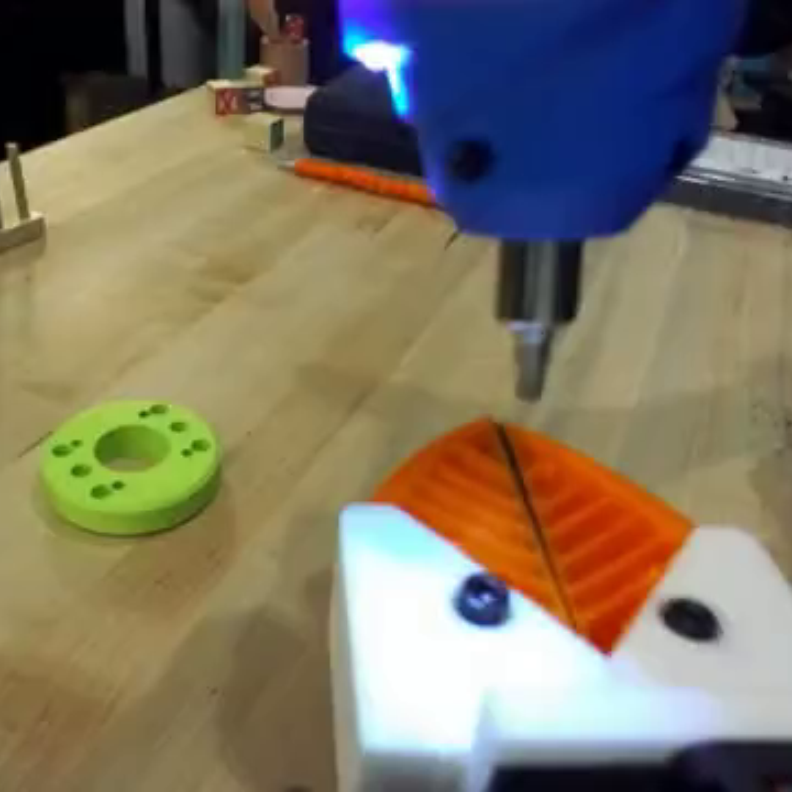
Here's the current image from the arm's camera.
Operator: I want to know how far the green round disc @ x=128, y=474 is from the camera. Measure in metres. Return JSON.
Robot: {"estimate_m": 0.393}
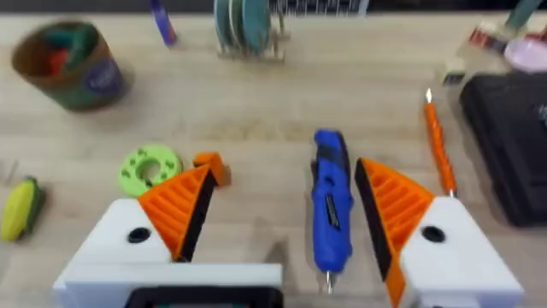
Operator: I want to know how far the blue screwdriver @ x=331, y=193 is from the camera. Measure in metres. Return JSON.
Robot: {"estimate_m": 0.409}
